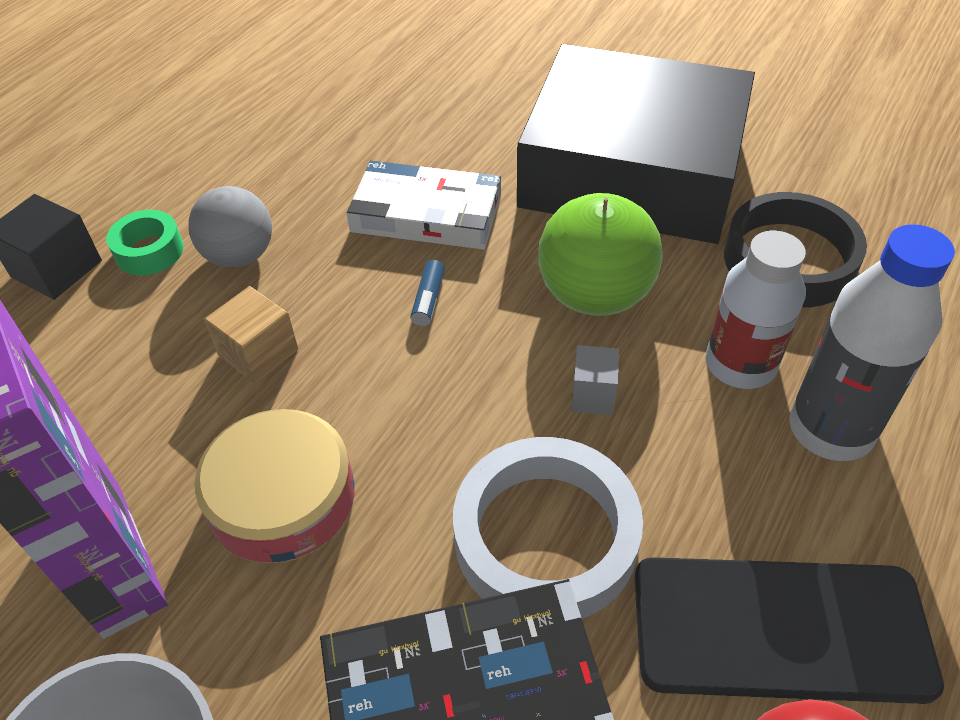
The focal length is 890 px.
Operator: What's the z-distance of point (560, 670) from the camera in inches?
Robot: 14.7 in
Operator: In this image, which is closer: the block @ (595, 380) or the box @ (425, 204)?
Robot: The block
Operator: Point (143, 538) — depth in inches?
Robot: 19.9 in
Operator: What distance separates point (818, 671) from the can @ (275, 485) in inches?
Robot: 11.6 in
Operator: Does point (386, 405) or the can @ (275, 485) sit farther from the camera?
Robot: Point (386, 405)
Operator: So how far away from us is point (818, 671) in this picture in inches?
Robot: 17.4 in
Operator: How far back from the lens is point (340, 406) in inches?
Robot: 22.1 in
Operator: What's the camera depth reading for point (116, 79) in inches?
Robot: 31.4 in
